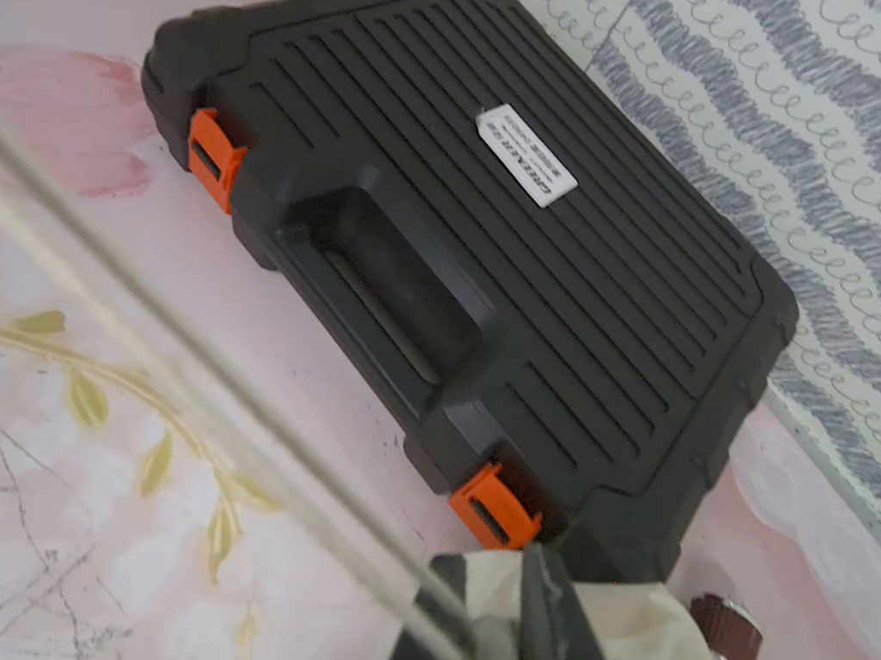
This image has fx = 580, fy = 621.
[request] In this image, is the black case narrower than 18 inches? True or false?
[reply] true
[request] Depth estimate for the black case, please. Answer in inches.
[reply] 12.0 inches
